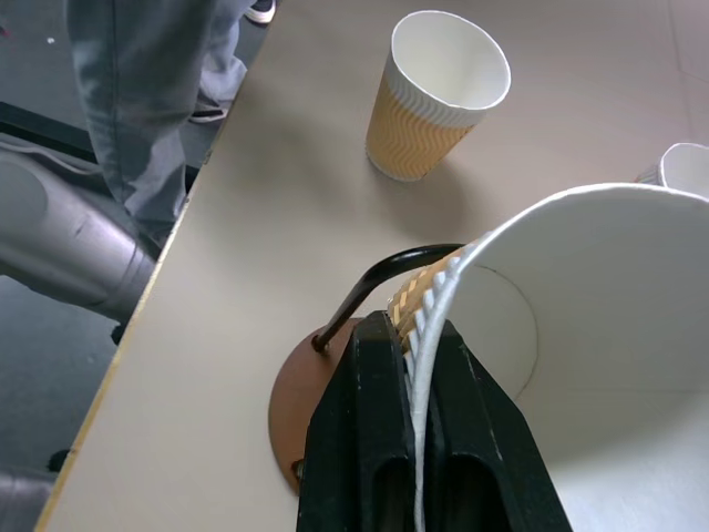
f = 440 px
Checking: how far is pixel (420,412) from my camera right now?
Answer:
6.4 cm.
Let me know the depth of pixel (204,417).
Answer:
23.0 cm.
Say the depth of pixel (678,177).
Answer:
27.8 cm.
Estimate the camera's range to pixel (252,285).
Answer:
26.5 cm.
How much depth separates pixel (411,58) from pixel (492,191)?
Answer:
6.9 cm.
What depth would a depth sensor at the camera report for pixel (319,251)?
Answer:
28.5 cm.
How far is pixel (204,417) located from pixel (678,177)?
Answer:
32.3 cm.
